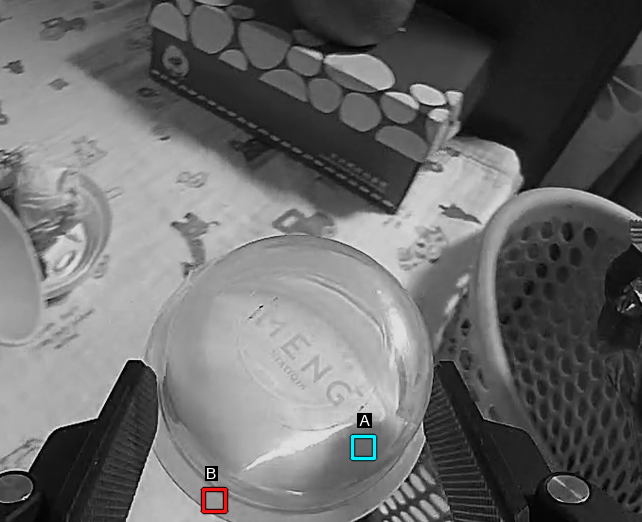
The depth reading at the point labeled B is 4.9 inches.
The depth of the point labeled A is 4.9 inches.
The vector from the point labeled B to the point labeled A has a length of 1.4 inches.
